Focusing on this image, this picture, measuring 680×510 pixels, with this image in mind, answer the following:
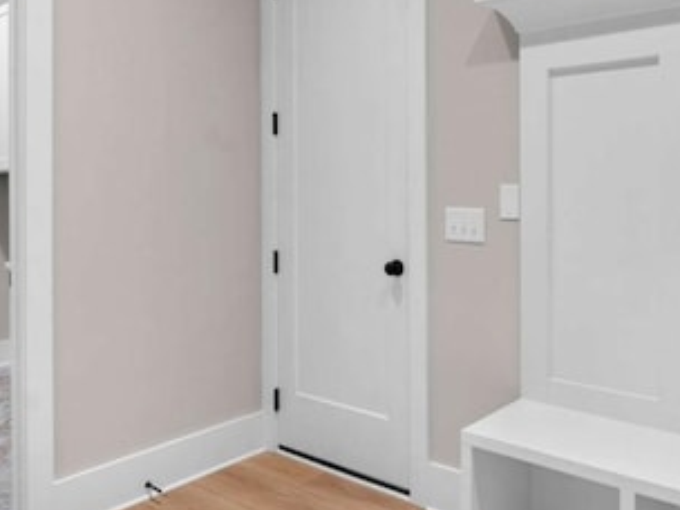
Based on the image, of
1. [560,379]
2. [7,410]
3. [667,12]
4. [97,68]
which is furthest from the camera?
[7,410]

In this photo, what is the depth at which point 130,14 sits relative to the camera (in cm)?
250

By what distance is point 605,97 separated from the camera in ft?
6.05

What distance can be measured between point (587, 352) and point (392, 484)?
1.02 meters

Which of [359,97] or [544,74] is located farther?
[359,97]

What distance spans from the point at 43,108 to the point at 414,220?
4.29 ft

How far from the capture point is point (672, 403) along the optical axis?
178cm

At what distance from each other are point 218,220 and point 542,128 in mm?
1459

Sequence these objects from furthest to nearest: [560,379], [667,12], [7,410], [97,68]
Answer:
[7,410], [97,68], [560,379], [667,12]

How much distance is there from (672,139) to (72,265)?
6.59 feet

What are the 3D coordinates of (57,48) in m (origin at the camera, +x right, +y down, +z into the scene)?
(-0.95, -0.71, 2.33)

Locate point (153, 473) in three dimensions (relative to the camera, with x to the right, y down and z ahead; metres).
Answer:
(-0.69, 0.82, 2.72)

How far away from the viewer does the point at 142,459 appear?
2680 mm

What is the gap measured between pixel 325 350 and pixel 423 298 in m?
0.60

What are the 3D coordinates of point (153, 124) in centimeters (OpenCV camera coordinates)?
(-70, -51, 262)

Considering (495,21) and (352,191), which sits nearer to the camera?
(495,21)

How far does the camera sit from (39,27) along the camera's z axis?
7.45 ft

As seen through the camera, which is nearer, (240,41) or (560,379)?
(560,379)

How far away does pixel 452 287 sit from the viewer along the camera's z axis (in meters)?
2.31

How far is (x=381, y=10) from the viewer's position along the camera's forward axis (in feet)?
8.04

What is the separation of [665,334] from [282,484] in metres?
1.63

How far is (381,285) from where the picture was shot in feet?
8.43

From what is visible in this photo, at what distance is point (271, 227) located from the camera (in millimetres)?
2977
